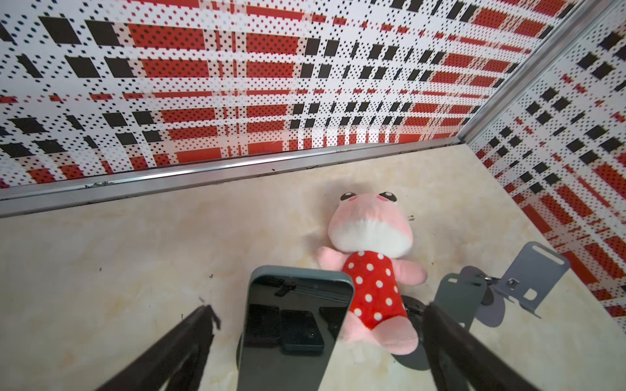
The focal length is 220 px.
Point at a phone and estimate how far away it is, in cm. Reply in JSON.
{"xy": [298, 300], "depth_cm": 14.7}
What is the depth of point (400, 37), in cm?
34.2
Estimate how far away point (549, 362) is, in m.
0.328
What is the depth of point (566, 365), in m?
0.333
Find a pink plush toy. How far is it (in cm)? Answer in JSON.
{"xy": [370, 234], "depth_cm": 27.9}
